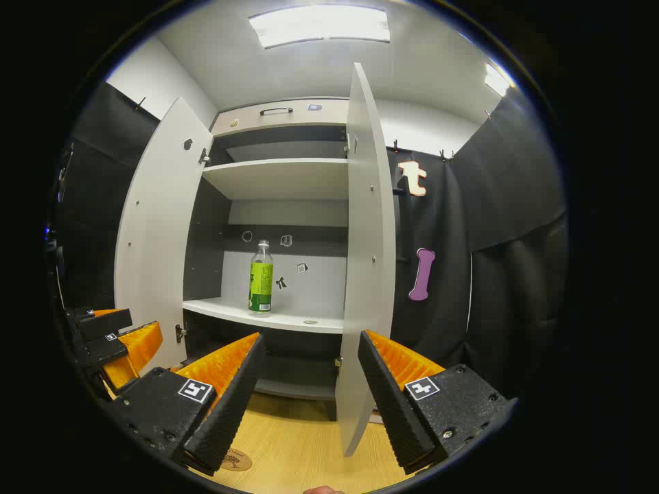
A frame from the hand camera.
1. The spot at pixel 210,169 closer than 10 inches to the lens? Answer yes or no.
no
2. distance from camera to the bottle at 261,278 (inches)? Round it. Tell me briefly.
The bottle at 261,278 lies at roughly 23 inches from the camera.
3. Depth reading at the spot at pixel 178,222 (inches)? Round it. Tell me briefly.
The range from the camera to the spot at pixel 178,222 is 21 inches.
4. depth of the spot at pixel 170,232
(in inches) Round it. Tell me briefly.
From the lens, the spot at pixel 170,232 is about 20 inches away.
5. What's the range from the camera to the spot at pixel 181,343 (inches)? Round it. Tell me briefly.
The z-distance from the camera to the spot at pixel 181,343 is 20 inches.
